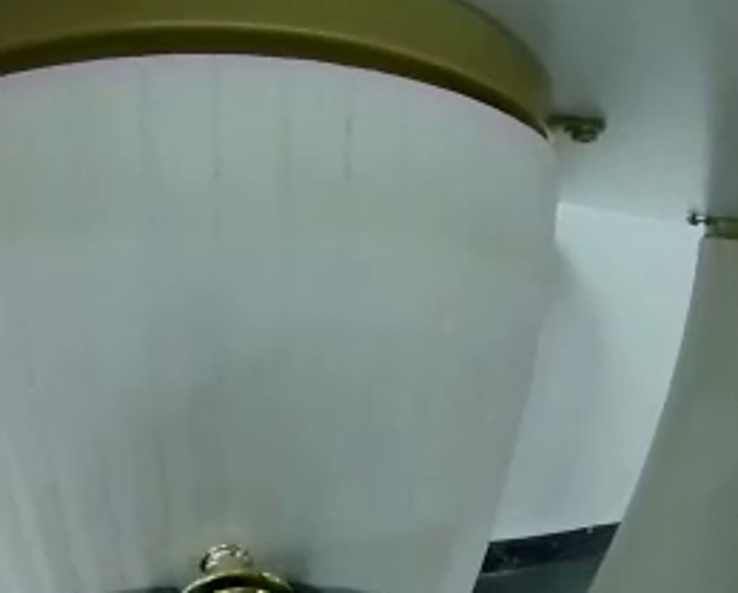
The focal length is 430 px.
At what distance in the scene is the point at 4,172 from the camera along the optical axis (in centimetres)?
7.4

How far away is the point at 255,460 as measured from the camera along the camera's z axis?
98 millimetres

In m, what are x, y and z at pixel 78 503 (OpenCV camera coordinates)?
(-0.070, 0.050, 0.081)

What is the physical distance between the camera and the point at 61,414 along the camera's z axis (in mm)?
80

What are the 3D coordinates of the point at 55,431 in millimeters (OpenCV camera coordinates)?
(-73, 31, 79)

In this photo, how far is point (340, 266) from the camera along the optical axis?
0.345 ft

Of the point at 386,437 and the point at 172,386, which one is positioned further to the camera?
the point at 386,437

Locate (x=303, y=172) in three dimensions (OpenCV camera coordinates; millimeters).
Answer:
(-14, -29, 100)

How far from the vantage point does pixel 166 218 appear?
88mm

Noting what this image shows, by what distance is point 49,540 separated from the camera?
7.8cm

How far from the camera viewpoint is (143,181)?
0.09m

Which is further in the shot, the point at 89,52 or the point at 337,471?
the point at 337,471

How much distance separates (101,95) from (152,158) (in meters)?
0.02

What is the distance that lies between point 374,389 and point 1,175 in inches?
4.09

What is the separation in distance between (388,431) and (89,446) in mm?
77

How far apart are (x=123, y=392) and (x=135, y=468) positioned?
0.02m

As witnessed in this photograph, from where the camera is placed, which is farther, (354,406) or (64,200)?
(354,406)

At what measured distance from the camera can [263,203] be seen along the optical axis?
0.10 metres

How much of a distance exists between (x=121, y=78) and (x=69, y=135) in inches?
0.66

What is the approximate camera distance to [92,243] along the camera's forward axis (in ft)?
0.27

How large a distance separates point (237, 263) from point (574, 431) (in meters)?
0.88
